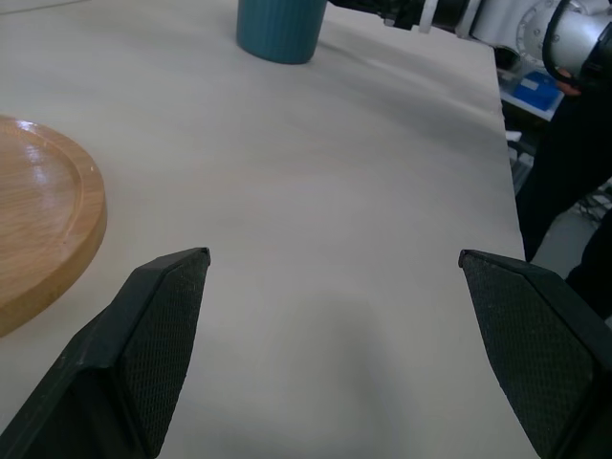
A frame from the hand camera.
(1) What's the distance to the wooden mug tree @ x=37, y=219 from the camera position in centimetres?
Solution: The wooden mug tree @ x=37, y=219 has a depth from the camera of 14.1 cm.
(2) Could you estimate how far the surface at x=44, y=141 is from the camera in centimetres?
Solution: The surface at x=44, y=141 appears at a camera distance of 17.1 cm.
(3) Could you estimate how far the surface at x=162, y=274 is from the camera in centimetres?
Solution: The distance from the camera to the surface at x=162, y=274 is 7.5 cm.
